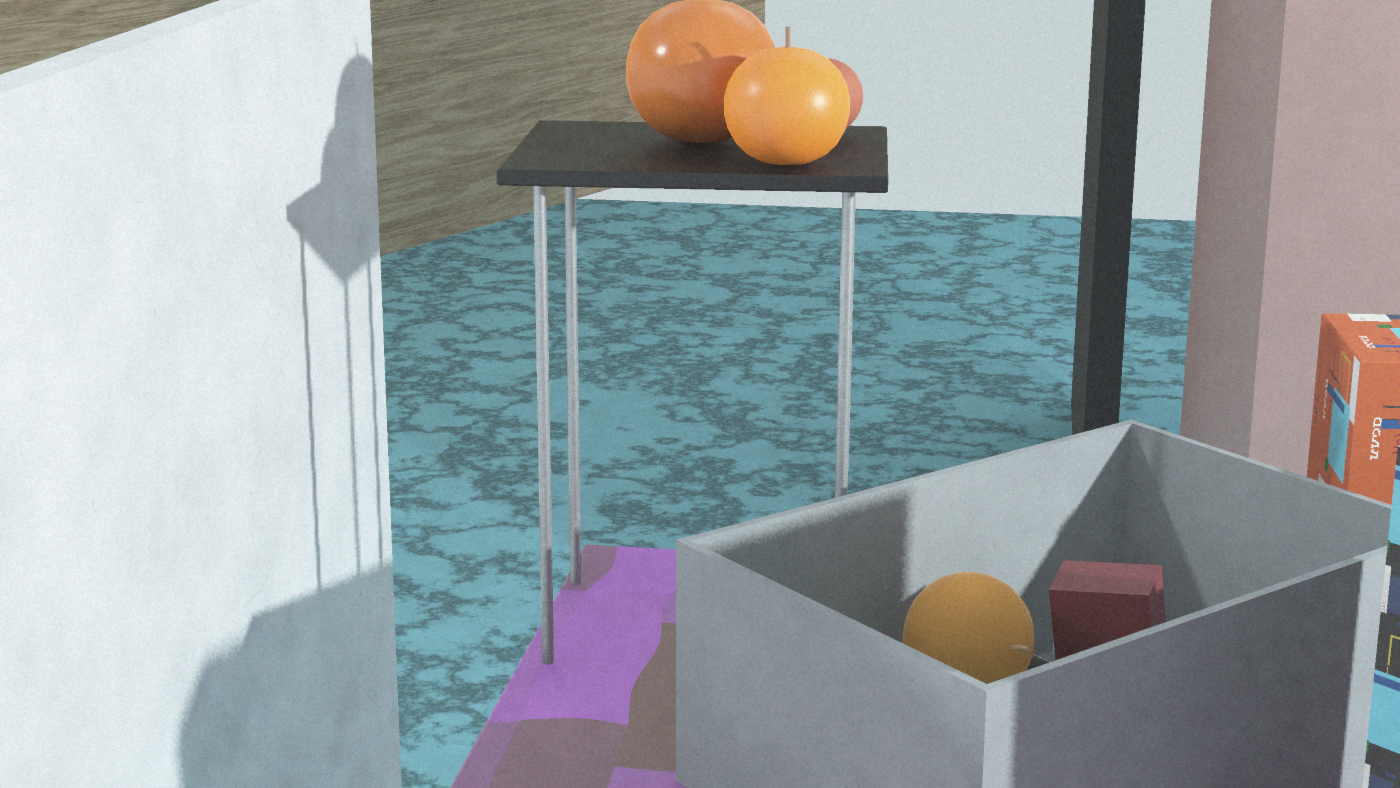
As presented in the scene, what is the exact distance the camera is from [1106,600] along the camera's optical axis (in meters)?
1.011

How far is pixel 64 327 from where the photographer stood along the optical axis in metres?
0.865

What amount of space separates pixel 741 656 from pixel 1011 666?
13.1 cm

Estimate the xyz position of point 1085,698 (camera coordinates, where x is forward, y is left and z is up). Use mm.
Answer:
(870, -154, -121)

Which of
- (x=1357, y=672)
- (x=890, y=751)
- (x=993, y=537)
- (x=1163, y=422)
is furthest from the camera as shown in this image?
(x=1163, y=422)

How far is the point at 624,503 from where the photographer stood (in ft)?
11.423

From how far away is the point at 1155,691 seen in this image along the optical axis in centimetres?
89.6

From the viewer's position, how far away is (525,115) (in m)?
5.452

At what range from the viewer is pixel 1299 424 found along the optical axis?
2.076m

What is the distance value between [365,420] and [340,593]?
0.341ft

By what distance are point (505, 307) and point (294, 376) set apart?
3.503 metres

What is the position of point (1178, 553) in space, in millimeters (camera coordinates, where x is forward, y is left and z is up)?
(1141, -250, -83)

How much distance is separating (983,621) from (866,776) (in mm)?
121

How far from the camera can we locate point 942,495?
1.077 metres

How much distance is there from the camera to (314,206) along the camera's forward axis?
1.165 metres

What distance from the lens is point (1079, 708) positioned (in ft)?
2.851

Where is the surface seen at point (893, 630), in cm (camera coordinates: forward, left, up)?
(107.9, -9.6, -11.7)

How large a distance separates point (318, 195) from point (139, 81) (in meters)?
0.248

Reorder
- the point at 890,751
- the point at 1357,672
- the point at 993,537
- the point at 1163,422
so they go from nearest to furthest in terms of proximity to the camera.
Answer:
the point at 890,751 < the point at 1357,672 < the point at 993,537 < the point at 1163,422

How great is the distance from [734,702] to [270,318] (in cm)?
32.1

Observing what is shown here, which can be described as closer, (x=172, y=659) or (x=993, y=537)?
(x=172, y=659)
